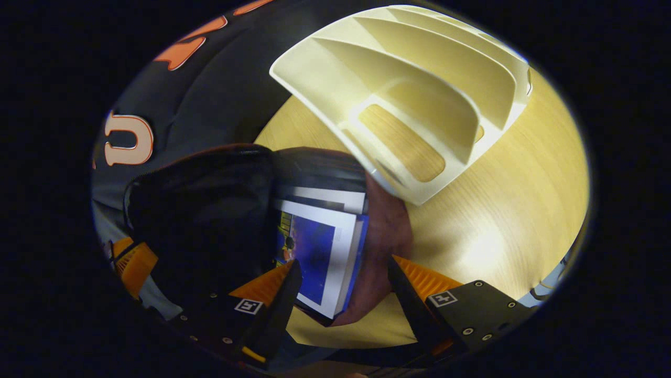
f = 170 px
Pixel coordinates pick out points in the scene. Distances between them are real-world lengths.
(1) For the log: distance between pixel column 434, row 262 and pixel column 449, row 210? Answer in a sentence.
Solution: Pixel column 449, row 210 lies at a distance from pixel column 434, row 262 of about 3.3 inches.
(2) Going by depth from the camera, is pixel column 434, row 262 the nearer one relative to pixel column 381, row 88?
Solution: yes
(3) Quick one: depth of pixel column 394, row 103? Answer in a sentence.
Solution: The distance from the camera to pixel column 394, row 103 is 9.5 inches.
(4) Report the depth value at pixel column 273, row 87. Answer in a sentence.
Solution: Measured from the camera, pixel column 273, row 87 is 14.4 inches away.
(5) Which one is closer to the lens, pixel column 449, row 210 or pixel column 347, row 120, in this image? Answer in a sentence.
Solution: Comparing how far pixel column 449, row 210 and pixel column 347, row 120 are from the camera, the nearer is pixel column 449, row 210.
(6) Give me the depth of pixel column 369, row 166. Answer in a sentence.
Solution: Judging by eye, pixel column 369, row 166 is 4.2 inches from the camera.
